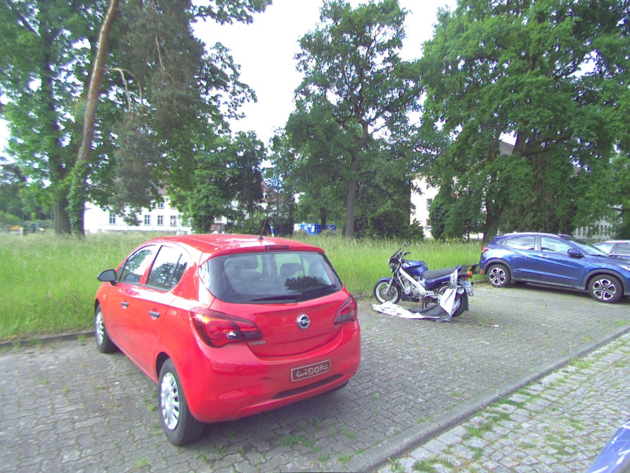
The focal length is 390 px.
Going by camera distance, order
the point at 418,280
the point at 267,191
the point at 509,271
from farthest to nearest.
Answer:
the point at 267,191 → the point at 509,271 → the point at 418,280

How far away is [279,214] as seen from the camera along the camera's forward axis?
51507 millimetres

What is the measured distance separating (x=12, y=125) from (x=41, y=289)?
81.0 feet

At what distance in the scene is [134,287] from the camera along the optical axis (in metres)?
3.85

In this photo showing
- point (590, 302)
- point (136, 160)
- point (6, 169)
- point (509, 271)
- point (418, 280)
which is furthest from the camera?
point (6, 169)

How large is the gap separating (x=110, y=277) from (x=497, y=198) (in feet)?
94.0

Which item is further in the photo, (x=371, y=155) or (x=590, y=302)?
(x=371, y=155)

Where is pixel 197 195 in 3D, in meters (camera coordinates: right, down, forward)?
(-14.29, -4.85, 47.80)

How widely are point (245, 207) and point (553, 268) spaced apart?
4226 centimetres

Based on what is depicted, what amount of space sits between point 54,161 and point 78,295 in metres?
22.0

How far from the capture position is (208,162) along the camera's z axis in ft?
165

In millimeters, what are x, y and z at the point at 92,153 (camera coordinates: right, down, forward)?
(-13032, -4708, 23100)

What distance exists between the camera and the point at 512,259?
11.0 metres

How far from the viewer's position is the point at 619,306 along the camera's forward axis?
337 inches

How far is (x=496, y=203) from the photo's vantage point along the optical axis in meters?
31.8

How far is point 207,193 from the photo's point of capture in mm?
49684

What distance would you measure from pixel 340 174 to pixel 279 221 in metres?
22.3

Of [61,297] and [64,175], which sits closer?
[61,297]

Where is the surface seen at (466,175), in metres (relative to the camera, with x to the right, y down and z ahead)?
(12.55, -4.83, 32.08)

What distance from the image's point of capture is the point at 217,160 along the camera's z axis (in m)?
53.1

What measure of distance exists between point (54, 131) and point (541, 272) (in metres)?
27.1

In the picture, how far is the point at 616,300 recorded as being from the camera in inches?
363

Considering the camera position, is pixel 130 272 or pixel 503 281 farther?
pixel 503 281
